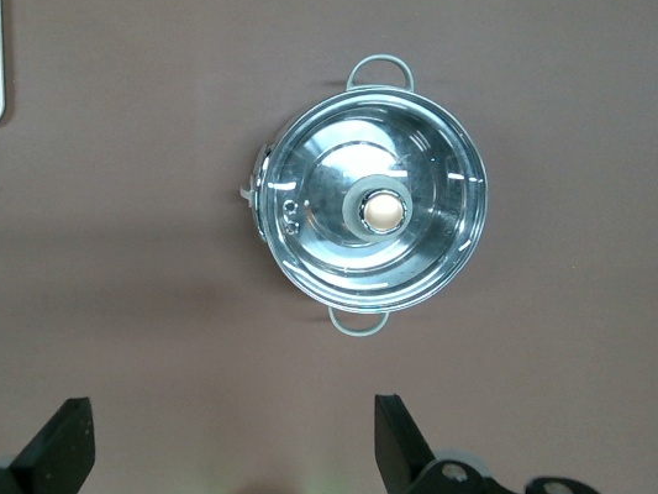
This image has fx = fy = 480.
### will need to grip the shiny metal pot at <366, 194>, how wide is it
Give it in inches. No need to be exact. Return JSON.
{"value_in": 10}

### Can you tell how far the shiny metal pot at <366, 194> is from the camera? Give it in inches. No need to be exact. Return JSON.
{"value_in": 18}

